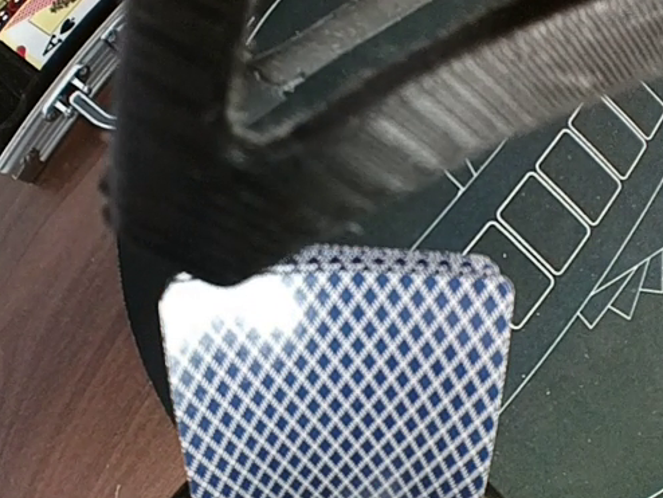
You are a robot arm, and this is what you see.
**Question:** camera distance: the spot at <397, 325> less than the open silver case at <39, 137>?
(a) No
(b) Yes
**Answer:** (b) Yes

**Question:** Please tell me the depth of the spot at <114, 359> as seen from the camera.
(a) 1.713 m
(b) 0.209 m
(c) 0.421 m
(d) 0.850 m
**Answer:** (b) 0.209 m

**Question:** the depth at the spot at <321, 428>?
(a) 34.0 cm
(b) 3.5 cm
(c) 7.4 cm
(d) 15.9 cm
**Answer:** (c) 7.4 cm

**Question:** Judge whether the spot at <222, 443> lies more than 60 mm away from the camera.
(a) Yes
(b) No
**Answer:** (a) Yes

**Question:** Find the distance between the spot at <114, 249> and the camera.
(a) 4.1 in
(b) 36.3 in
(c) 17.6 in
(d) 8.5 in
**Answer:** (d) 8.5 in

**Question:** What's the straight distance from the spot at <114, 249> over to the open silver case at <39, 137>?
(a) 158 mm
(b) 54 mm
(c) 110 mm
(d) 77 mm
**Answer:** (d) 77 mm

